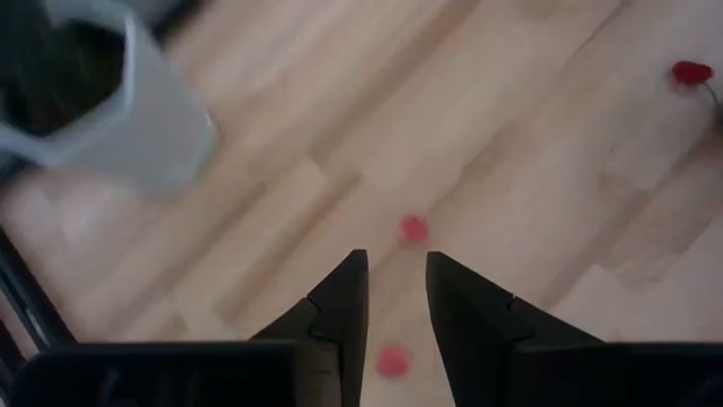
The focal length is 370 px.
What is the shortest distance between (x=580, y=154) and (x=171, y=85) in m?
0.39

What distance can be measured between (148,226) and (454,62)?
0.38 meters

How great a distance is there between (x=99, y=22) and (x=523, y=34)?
15.62 inches

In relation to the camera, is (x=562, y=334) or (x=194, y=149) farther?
(x=194, y=149)

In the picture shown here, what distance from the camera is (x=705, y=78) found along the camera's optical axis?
34.4 centimetres

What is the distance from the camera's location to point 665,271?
1.022 feet

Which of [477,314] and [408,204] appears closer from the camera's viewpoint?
[477,314]

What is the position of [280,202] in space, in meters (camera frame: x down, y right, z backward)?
(-0.004, -0.087, -0.382)

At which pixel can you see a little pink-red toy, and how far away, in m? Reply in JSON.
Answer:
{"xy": [412, 230], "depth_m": 0.352}

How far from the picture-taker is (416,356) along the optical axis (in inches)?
12.86

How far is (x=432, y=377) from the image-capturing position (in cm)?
32.1

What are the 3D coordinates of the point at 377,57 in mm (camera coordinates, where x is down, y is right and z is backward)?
(-166, 15, -405)

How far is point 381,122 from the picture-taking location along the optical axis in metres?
0.39

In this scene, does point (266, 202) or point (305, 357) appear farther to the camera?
point (266, 202)

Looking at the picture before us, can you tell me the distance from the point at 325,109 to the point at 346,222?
0.13m

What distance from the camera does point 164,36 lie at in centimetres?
45.2

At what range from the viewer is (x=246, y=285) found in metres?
0.37

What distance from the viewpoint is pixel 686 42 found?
35.5 centimetres
